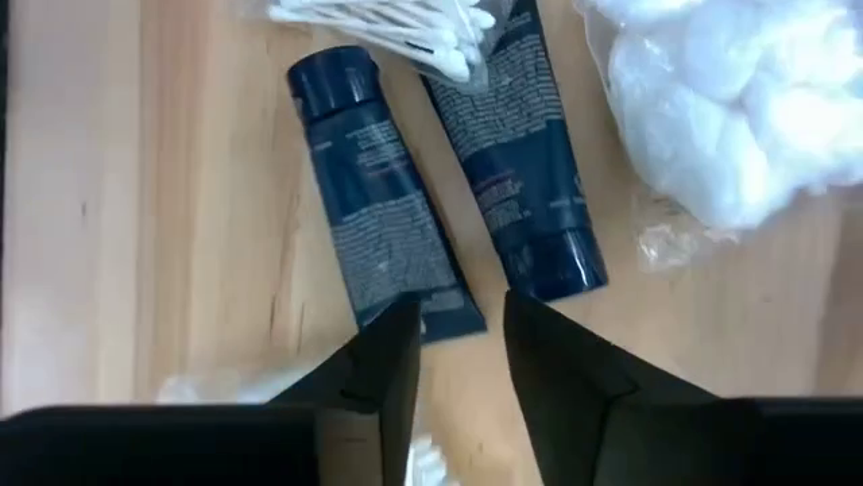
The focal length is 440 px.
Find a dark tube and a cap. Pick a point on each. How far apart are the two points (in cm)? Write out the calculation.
Dark tube: pixel (504, 123), depth ~ 13.1 cm
Cap: pixel (333, 83), depth ~ 13.2 cm
Gap across the image ~ 5.3 cm
Depth gap = 13.2 - 13.1 = 0.1 cm
Straight-line distance = sqrt(gap across the image**2 + depth gap**2) = sqrt(5.3**2 + 0.1**2) = 5.3 cm
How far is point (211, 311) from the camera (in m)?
0.174
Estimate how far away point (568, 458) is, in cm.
7.8
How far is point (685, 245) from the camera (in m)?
0.139
